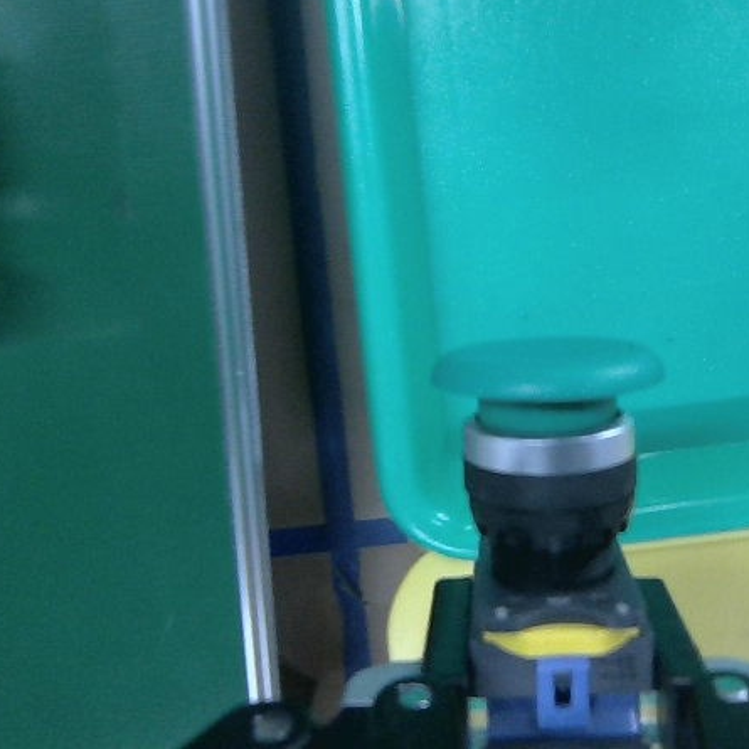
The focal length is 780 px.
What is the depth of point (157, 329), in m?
0.180
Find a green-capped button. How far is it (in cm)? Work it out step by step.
Pixel: (542, 387)
Endpoints: (441, 387), (642, 387)
Apparent size = 642 − 441 = 201 px
Actual size ≈ 3.6 cm
Depth = focal length × actual size ÷ apparent size = 780 × 3.6 ÷ 201 = 14.0 cm
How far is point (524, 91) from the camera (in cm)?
23.9
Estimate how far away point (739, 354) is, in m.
0.256
